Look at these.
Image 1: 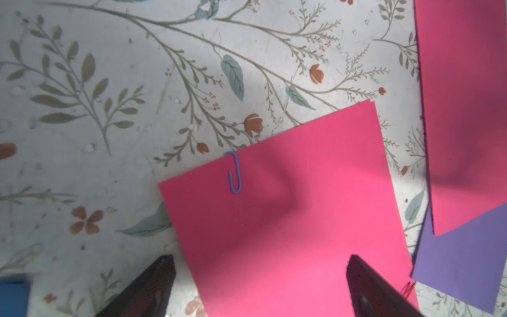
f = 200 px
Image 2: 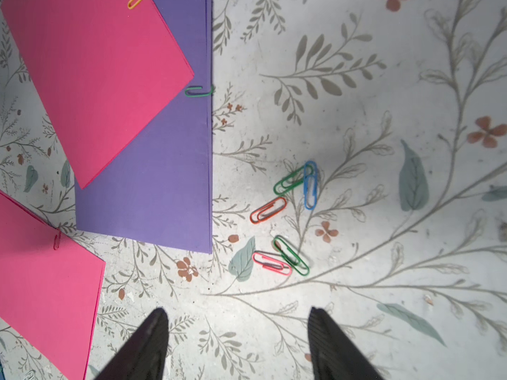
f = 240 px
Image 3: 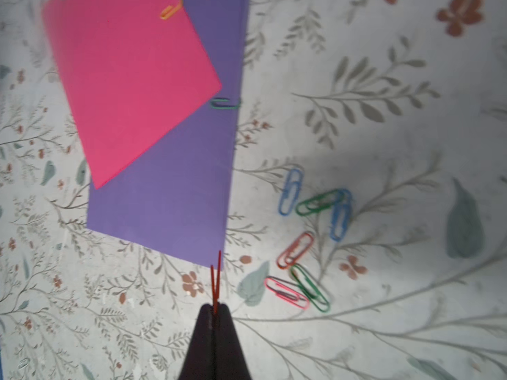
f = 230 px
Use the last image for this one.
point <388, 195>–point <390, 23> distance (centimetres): 8.3
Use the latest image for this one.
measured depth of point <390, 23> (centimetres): 13.1
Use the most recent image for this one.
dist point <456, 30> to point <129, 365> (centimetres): 30.7
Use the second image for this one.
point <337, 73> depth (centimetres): 13.6
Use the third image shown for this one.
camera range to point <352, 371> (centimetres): 14.1
